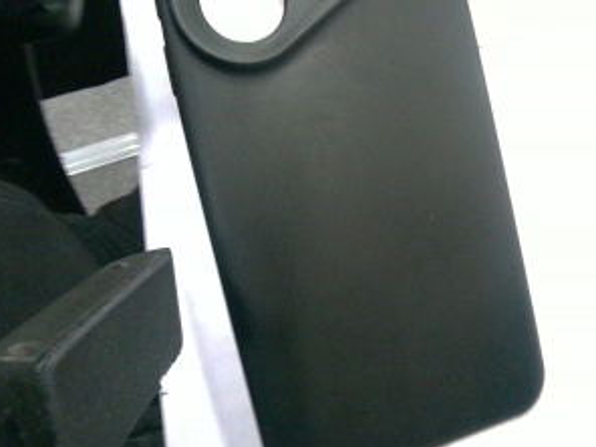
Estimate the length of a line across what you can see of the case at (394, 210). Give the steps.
Actual size ≈ 7.2 cm
Opposite edges: (215, 248), (506, 187)
Apparent size = √((506 - 215)² + (248 - 187)²) = 297 px
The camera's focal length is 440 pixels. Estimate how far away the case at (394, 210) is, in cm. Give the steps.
Distance = focal length · actual size / apparent size = 440 · 7.2 / 297 = 10.7 cm
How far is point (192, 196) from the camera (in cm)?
26.4
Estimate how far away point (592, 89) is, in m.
0.293
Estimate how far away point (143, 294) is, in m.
0.077
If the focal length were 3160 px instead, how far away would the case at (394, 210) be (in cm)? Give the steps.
Distance = focal length · actual size / apparent size = 3160 · 7.2 / 297 = 76.6 cm
